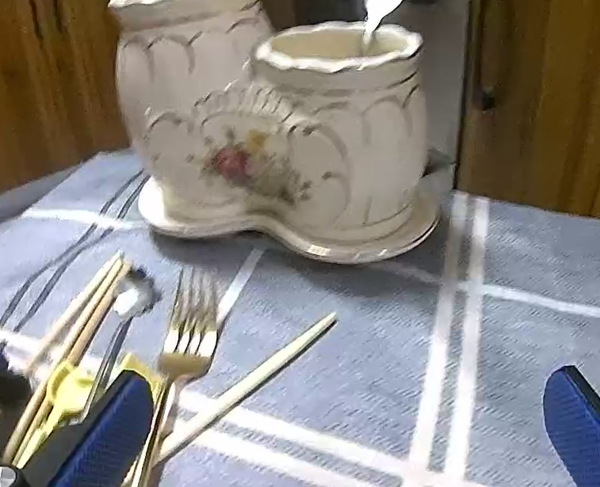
### Between the spot at pixel column 6, row 72 and the spot at pixel column 469, row 218, which is further from where the shot was taken?
The spot at pixel column 6, row 72

### What's the additional depth of the spot at pixel column 88, row 146 compared with the spot at pixel column 310, row 57 in centimeters?
About 107.6 centimetres

### Please verify whether the lens is less than 12 centimetres from the spot at pixel column 494, row 319.
No

### Is the spot at pixel column 554, row 408 more distant from the camera than 5.5 centimetres?
Yes

### What distance is the spot at pixel column 268, row 112 from the camera at in centimeters?
About 22.1 centimetres

### Measure how far the spot at pixel column 554, row 408 and the spot at pixel column 494, row 319 are from each other. Answer in centimeters.
About 13.5 centimetres

